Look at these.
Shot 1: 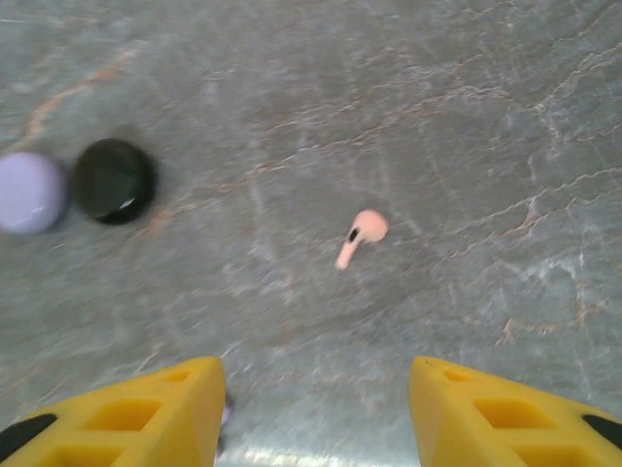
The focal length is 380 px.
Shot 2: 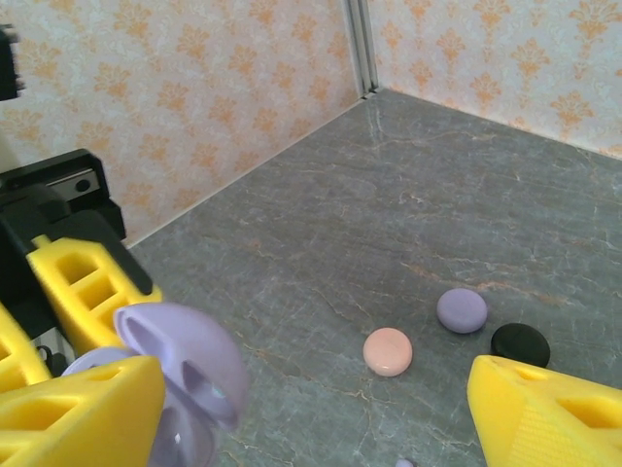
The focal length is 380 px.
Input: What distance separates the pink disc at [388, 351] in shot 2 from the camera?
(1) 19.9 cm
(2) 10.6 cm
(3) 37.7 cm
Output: 3
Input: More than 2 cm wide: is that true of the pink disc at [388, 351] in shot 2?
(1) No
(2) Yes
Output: 2
